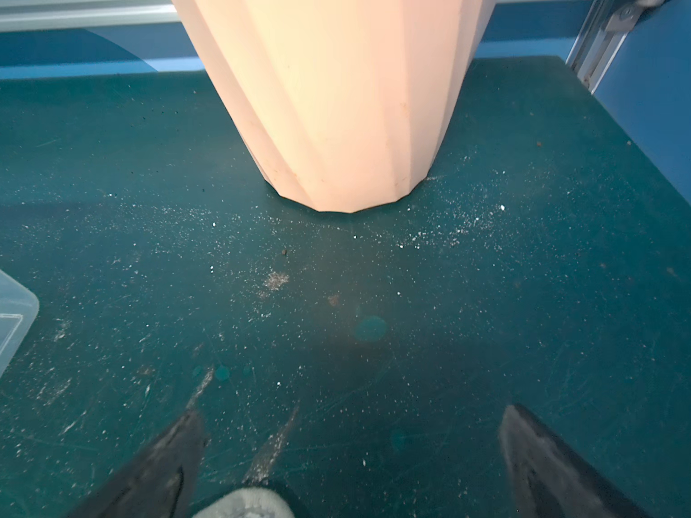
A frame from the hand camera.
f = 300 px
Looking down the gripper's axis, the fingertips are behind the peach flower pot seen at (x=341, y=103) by 0.107 metres.
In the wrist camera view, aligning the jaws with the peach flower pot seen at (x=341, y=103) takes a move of 0.003 metres left and 0.084 metres up.
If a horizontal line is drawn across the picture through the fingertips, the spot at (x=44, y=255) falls above it.
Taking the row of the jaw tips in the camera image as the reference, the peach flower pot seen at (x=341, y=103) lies above it.
